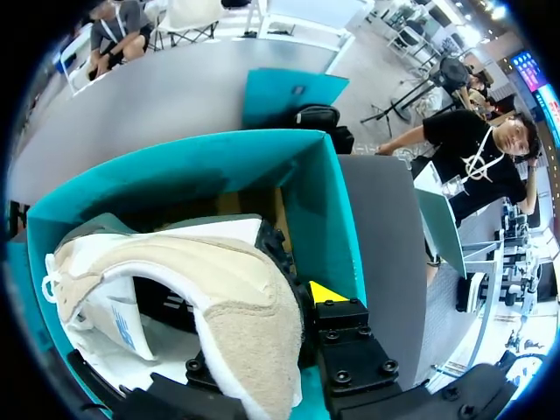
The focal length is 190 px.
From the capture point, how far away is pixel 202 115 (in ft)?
2.111

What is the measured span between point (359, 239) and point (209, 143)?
0.876 ft

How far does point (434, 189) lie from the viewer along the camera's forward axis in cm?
64.4

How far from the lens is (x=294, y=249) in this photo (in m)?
0.241

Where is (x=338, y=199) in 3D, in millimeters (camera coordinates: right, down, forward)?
(33, -11, 130)

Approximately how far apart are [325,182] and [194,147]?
0.337 feet

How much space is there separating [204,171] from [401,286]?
39.6 centimetres

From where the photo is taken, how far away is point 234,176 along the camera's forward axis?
0.181 metres

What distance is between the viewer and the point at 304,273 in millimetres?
223

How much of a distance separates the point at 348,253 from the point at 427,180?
766 millimetres

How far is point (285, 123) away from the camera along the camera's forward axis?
2.850 ft

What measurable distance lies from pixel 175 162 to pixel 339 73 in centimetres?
202.4

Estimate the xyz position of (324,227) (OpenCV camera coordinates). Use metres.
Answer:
(0.027, 0.011, 0.158)

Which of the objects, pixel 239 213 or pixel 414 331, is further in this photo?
pixel 414 331

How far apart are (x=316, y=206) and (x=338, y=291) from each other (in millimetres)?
79

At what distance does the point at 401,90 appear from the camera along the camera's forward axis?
70.35 inches

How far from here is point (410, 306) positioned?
31.9cm

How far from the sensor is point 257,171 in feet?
0.608

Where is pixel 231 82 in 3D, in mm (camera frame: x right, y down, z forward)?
(-221, -478, 511)

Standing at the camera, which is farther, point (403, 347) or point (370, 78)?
point (370, 78)

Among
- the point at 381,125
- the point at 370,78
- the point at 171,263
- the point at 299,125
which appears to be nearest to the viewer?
the point at 171,263

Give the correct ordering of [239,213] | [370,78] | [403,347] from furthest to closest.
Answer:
1. [370,78]
2. [403,347]
3. [239,213]

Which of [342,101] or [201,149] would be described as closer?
[201,149]
